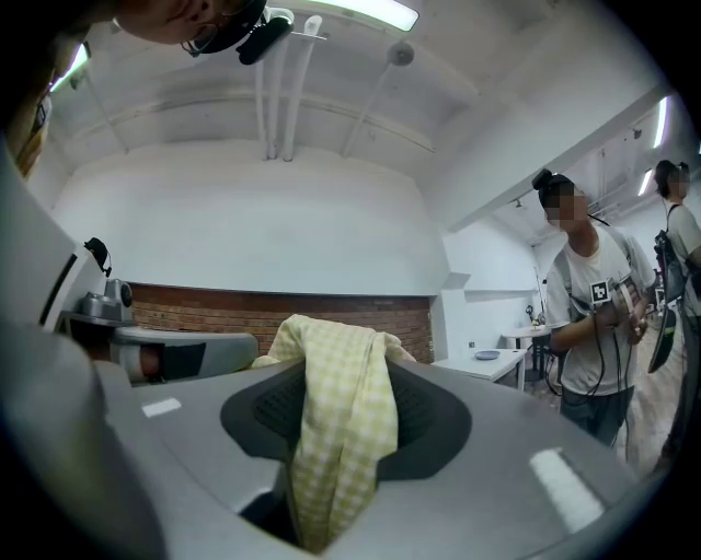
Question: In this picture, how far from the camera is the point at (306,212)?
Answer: 1.36 meters

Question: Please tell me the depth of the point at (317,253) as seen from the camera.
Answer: 1.31 meters

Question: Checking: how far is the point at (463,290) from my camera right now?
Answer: 1.80 meters

